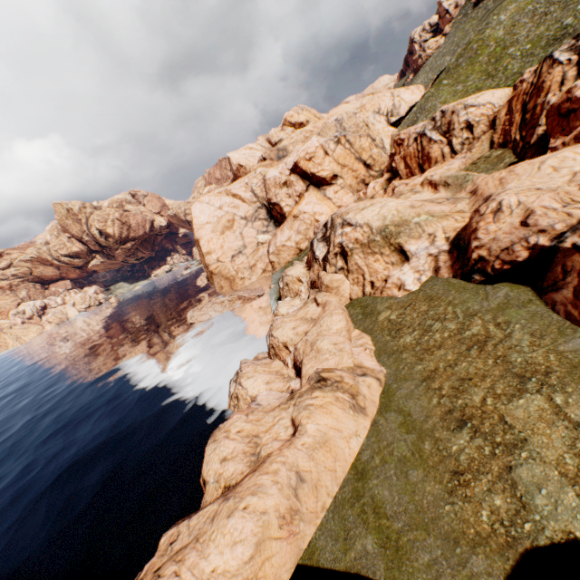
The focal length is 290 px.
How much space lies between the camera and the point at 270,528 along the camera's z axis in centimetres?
872

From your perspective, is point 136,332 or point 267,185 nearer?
point 136,332

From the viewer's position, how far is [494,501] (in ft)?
29.8

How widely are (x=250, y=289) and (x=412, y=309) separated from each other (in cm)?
3731

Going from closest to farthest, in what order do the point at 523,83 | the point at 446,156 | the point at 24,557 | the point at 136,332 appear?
the point at 24,557 < the point at 523,83 < the point at 446,156 < the point at 136,332

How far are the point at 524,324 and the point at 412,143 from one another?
41215mm

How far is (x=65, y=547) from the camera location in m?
16.8

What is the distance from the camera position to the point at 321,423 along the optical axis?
12453 mm

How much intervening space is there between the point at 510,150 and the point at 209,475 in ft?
129

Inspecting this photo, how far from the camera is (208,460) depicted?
44.1 feet

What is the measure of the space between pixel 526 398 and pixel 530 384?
66 cm

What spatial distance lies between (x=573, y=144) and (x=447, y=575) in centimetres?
2703

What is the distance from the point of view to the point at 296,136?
72.5 meters

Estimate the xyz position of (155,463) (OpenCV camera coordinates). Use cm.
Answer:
(-945, 1218, 2036)

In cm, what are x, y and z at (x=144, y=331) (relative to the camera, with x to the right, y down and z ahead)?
(-2813, 798, 5609)

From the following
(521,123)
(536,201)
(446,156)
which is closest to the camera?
(536,201)

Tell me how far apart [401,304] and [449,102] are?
5942 cm

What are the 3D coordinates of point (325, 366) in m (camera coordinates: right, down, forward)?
(2.17, 4.65, 17.59)

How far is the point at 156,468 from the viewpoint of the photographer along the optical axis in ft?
65.1

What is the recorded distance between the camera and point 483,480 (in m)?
9.70

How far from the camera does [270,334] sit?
25.4m

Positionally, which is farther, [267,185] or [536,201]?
[267,185]

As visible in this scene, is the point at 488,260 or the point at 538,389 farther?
the point at 488,260
